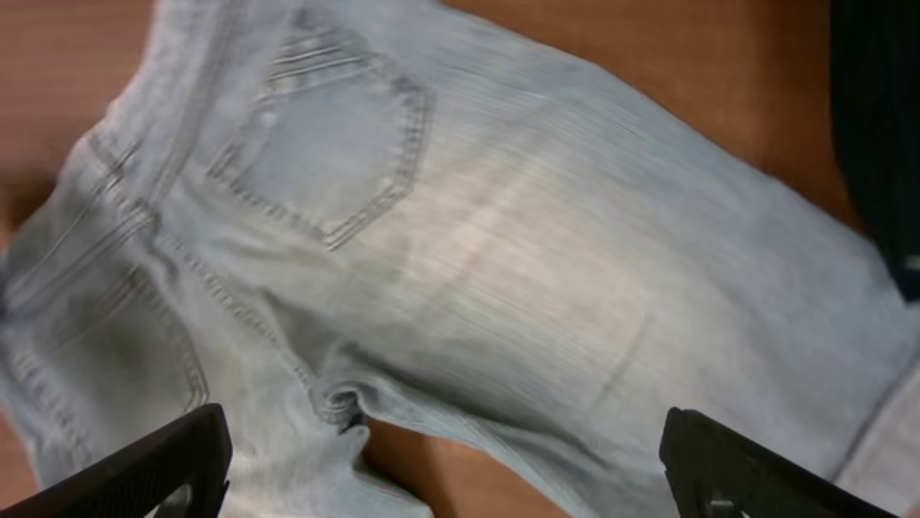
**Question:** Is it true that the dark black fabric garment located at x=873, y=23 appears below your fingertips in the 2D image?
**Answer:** No.

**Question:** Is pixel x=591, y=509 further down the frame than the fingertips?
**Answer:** Yes.

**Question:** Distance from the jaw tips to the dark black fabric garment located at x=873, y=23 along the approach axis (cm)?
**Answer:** The dark black fabric garment located at x=873, y=23: 15.7 centimeters.

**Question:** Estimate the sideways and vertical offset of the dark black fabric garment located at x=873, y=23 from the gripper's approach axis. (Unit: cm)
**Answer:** In the gripper's own frame, pointing the fingers straight at the dark black fabric garment located at x=873, y=23 calls for a shift of 18.3 centimeters to the right and 8.0 centimeters up.

